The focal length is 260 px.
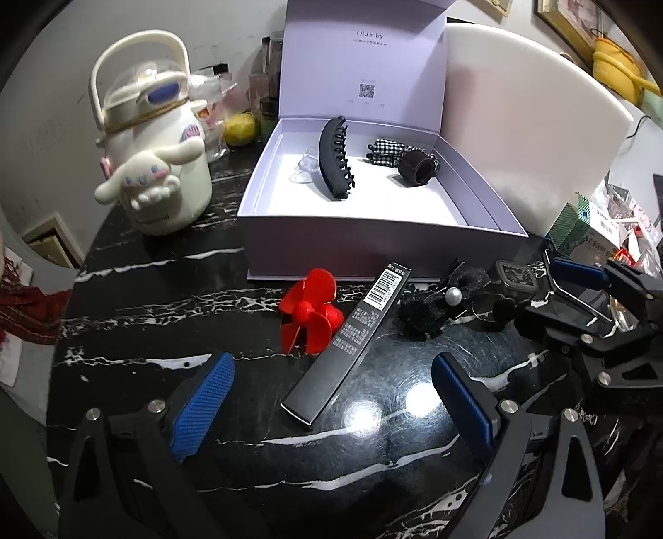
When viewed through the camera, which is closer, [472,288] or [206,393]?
[206,393]

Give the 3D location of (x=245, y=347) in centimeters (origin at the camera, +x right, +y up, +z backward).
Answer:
(-5.5, -4.3, -15.3)

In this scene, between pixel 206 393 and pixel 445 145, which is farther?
pixel 445 145

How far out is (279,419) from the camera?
0.417 feet

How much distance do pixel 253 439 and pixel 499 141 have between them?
0.383 metres

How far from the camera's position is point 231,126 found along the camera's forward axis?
311mm

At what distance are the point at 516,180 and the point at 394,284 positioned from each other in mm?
251

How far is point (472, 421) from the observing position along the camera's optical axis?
68mm

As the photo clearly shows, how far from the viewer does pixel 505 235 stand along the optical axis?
0.524 ft

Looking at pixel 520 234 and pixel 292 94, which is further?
pixel 292 94

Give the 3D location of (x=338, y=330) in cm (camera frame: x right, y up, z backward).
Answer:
(0.5, -2.9, -14.6)

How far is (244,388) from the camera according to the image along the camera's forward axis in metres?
0.137

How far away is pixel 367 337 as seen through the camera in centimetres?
13.6

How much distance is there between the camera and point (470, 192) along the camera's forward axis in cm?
24.2

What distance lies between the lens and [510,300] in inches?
5.84

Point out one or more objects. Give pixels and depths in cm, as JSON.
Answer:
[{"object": "glossy desk", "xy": [372, 469], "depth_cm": 11.1}]

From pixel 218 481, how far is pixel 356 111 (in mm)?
391

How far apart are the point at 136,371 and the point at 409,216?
0.278m
